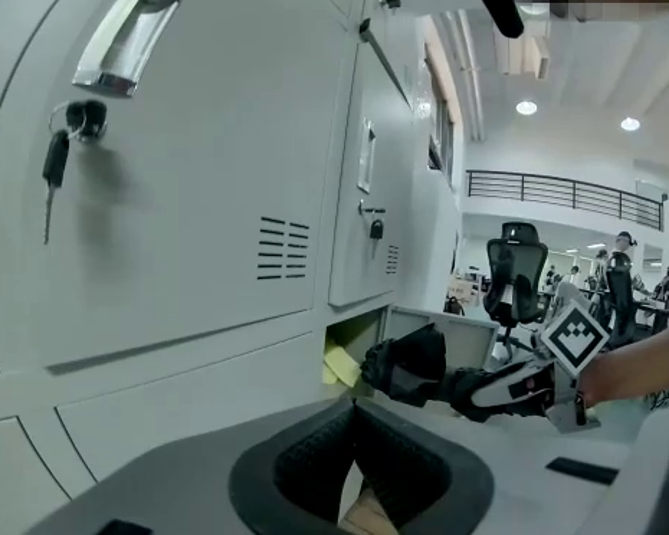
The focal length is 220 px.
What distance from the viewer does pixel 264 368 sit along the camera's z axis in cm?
22.1

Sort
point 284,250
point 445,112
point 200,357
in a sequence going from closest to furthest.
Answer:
point 200,357, point 284,250, point 445,112

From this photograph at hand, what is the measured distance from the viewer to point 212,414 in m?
0.170

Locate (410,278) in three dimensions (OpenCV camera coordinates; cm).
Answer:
(21.2, 2.8, 58.2)

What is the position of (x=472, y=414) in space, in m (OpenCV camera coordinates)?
(0.196, 0.207, 0.231)

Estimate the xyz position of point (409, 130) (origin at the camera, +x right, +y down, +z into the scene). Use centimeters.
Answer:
(17.2, -33.5, 46.8)

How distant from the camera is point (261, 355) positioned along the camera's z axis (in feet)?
0.711

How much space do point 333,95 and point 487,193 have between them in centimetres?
751.0

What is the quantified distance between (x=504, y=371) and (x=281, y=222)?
0.335 m

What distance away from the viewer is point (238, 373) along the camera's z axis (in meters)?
0.194

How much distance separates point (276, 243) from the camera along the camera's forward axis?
0.723ft

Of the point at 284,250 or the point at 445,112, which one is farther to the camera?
the point at 445,112

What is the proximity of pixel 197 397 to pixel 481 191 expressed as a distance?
7.744 meters

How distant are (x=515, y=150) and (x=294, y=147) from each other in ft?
26.068

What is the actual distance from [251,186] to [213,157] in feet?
0.134

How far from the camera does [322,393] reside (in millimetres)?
443

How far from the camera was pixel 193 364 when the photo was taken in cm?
15.8

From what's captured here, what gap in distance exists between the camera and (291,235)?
235mm

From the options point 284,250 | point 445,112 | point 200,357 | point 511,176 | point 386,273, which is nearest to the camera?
point 200,357

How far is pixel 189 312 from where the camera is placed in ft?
0.508

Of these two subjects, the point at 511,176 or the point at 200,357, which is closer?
the point at 200,357

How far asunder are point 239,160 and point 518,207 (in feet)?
25.478

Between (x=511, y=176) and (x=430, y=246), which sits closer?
(x=430, y=246)
